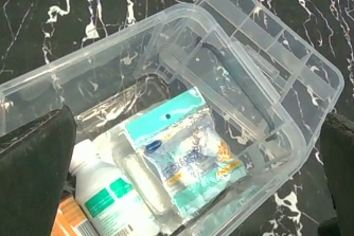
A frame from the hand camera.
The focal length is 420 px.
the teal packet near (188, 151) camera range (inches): 15
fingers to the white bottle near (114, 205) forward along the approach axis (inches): 2
